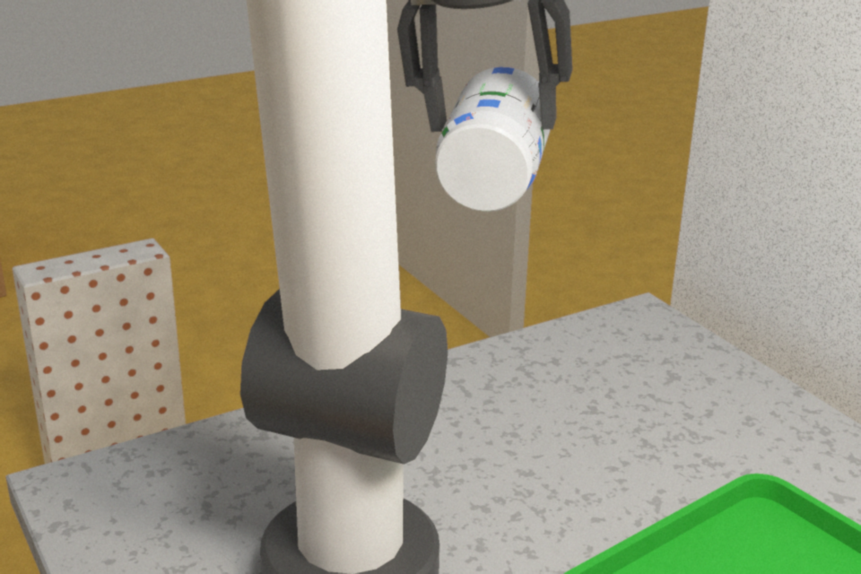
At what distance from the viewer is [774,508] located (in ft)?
2.921

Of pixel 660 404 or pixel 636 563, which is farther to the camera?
pixel 660 404

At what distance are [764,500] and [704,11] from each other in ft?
18.986

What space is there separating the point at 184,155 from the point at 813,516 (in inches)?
141.25

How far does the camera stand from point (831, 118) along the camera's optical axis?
1.013 meters

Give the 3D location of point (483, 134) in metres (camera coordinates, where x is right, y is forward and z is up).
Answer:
(0.041, 0.891, 0.119)

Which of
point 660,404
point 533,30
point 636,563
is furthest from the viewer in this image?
point 660,404

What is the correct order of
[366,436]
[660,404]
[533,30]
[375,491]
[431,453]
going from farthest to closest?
1. [660,404]
2. [431,453]
3. [533,30]
4. [375,491]
5. [366,436]

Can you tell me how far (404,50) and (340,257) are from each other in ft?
1.052

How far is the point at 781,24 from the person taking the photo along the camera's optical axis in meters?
1.039

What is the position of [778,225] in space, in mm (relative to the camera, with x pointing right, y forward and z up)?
(333, 1096, 59)

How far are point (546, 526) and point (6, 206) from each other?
128.54 inches

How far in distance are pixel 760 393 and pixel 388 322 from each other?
486 millimetres

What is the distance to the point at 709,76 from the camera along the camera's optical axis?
1.132 meters

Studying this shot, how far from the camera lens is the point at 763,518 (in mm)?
878

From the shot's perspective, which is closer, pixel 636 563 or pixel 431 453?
pixel 636 563

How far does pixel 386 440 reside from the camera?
692mm

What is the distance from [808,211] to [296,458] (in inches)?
22.22

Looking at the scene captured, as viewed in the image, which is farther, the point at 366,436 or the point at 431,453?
the point at 431,453

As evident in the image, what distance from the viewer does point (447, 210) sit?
3.085m

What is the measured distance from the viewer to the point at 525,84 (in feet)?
3.139

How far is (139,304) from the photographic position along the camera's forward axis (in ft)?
7.314

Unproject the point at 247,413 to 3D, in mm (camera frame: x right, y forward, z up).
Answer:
(-115, 725, -80)
